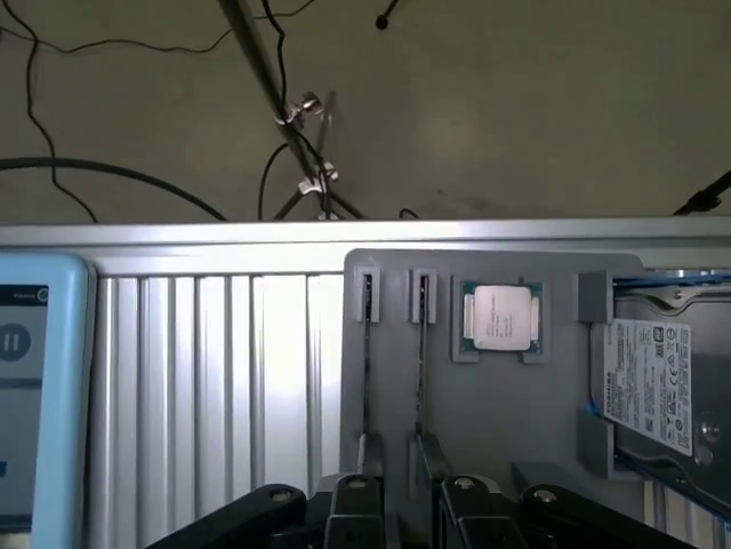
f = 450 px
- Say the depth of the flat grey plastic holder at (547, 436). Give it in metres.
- About 0.304 metres
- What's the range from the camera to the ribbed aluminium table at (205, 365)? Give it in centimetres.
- About 31.3 centimetres
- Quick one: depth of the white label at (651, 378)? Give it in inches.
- About 9.3 inches
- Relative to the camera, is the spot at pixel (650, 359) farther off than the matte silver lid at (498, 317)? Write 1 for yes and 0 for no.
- 0
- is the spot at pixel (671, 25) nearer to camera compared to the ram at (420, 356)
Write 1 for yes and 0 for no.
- 0
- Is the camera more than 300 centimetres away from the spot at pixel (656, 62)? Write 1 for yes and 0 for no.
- 0
